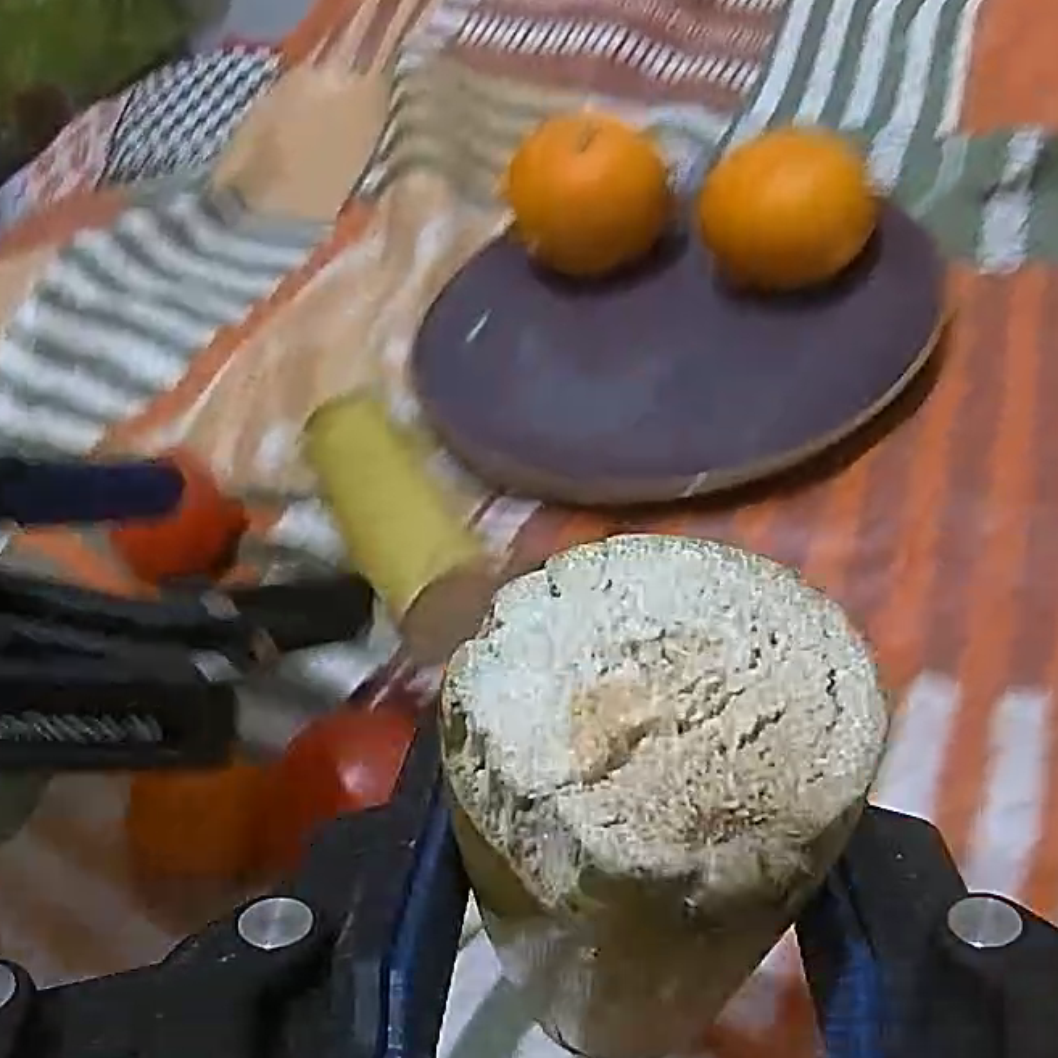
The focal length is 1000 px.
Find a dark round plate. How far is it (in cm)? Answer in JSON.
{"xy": [649, 382], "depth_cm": 33.7}
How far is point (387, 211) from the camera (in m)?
0.45
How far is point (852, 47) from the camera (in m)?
0.46
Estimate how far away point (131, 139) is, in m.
0.92
